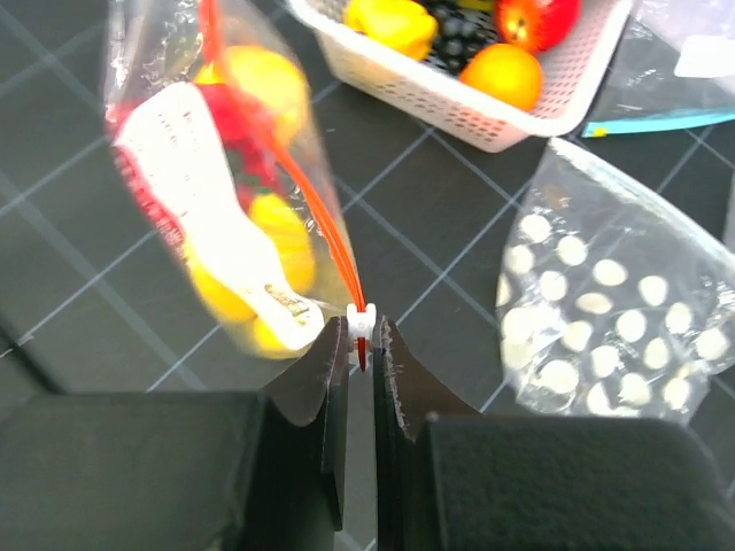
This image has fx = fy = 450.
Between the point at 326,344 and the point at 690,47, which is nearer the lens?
The point at 326,344

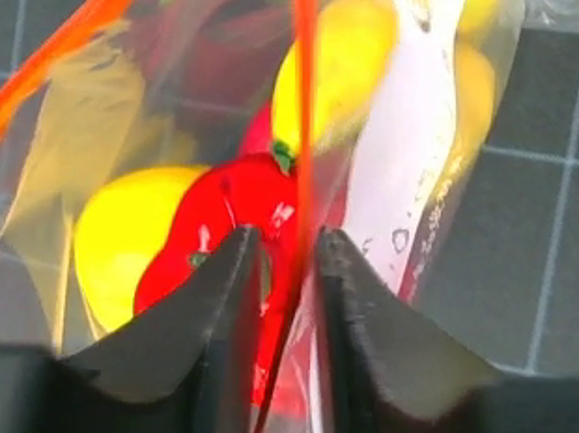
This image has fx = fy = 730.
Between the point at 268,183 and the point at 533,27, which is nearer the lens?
The point at 268,183

